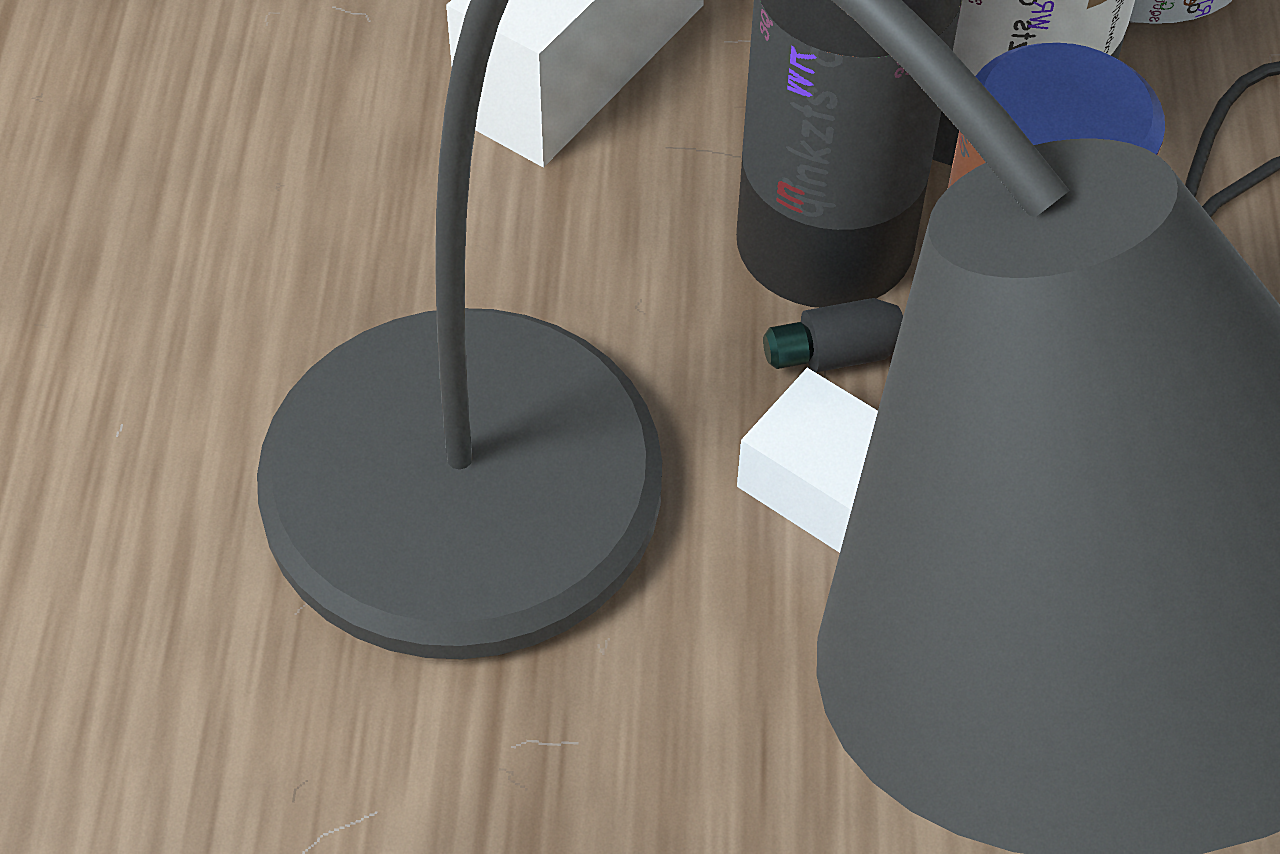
Between the plug at pixel (836, 336) and the block at pixel (809, 456), what's the distance in meters? Format: JSON
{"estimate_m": 0.05}
From where the camera is, is the spot at (1263, 722) the more distant one compared to the plug at pixel (836, 336)? Format: JSON
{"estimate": false}
Estimate how far the spot at (425, 520) lies from the spot at (1246, 205) in the physical scene. Use meters. Format: JSON
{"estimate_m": 0.30}
Is the spot at (1246, 205) further away from the camera than the spot at (410, 634)? Format: JSON
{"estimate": true}
Length of the straight line joining the spot at (375, 465) and the spot at (1263, 722) in meters? Format: JSON
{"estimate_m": 0.34}
is the block at pixel (809, 456) further away than 0.35 meters from cam
Format: JSON
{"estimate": true}
which one closer to camera, the spot at (375, 465) or the spot at (1136, 735)? Format: JSON
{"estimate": "spot at (1136, 735)"}
